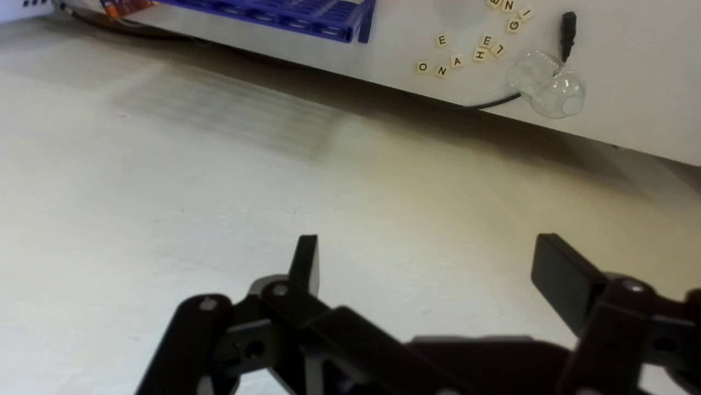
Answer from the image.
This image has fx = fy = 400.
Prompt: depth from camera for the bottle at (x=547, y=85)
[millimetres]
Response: It's about 656 millimetres away.

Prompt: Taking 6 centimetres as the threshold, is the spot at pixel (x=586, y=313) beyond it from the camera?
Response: yes

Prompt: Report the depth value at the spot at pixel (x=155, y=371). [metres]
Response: Close to 0.085 metres.

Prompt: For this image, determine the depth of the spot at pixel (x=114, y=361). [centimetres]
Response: I'd estimate 26.6 centimetres.

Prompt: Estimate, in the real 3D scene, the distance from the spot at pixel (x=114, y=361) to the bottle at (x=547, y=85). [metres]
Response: Roughly 0.682 metres.

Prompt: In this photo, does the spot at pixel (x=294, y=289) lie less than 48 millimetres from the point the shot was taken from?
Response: no

